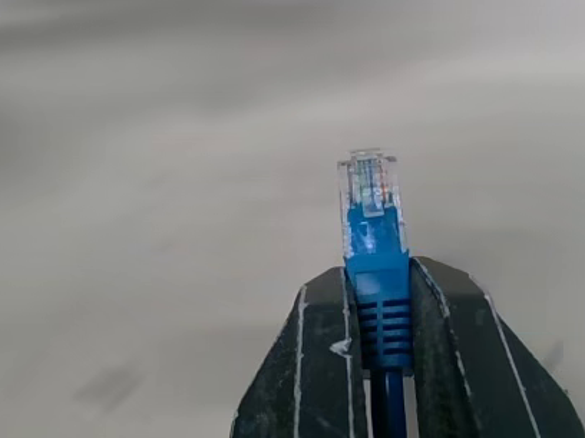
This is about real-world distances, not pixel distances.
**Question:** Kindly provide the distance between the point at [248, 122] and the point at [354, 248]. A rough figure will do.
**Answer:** ~7cm

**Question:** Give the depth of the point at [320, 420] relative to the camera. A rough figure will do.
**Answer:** ~6cm

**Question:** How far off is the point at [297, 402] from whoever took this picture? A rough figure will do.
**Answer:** ~6cm

